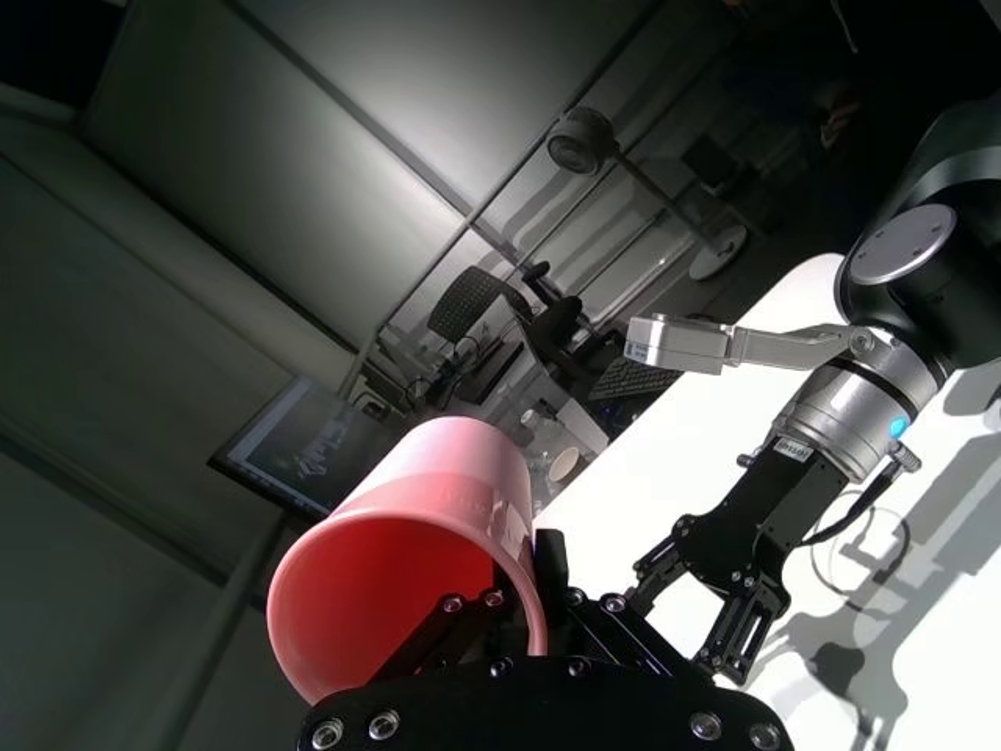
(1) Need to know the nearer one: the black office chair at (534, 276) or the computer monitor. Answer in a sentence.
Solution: Between the black office chair at (534, 276) and the computer monitor, the one more in the foreground is the computer monitor.
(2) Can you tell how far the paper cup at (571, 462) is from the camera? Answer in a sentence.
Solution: The depth at the paper cup at (571, 462) is 1096 mm.
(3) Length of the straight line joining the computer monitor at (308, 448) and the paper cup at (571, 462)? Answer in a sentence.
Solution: The distance separating the computer monitor at (308, 448) and the paper cup at (571, 462) is roughly 510 mm.
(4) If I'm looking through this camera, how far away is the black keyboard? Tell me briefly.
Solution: The black keyboard is at a depth of 1404 mm.
